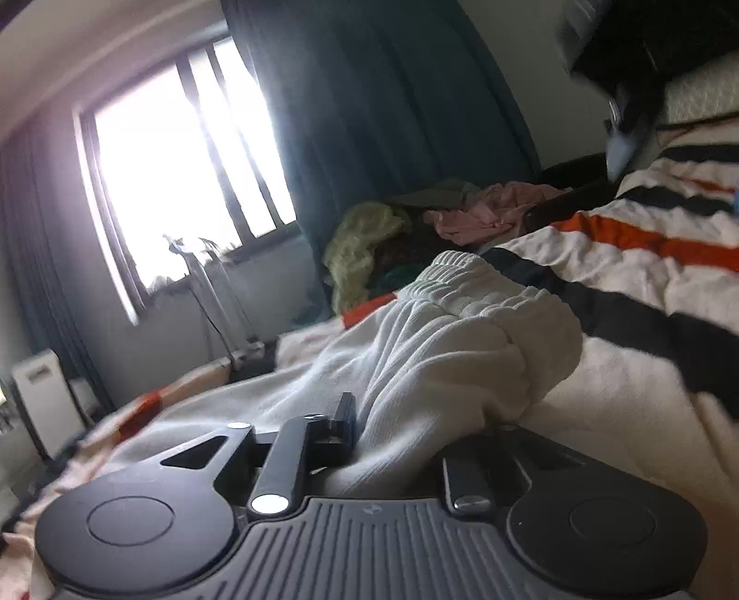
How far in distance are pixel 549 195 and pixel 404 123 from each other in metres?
0.80

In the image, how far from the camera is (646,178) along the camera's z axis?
1.636ft

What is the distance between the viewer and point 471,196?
4.278 ft

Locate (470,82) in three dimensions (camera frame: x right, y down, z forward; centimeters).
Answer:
(52.9, -130.4, 153.6)

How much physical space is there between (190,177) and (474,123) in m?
1.55

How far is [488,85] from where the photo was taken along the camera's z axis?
1558mm

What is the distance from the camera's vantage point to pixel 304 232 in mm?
1493

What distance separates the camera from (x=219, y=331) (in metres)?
1.49

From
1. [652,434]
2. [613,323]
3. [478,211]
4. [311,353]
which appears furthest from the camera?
[478,211]

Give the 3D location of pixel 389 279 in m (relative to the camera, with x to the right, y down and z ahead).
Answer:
(0.050, -0.135, 1.182)

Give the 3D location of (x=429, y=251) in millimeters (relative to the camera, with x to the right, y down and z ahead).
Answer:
(198, -245, 1231)

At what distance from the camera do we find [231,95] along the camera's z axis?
1.49 m

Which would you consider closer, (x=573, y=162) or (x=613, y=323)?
(x=613, y=323)

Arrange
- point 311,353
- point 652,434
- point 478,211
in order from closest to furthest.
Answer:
1. point 652,434
2. point 311,353
3. point 478,211

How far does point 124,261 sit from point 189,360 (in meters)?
0.69

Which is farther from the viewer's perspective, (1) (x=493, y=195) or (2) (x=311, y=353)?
(1) (x=493, y=195)

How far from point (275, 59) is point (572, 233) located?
167.6cm

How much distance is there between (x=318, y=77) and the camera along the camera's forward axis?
1.39 metres

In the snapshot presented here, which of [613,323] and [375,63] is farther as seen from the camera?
[375,63]

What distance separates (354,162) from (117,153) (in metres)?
1.42

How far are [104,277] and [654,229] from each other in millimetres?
2132

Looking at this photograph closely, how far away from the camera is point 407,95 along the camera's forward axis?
1530mm

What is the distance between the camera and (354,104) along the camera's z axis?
1459mm
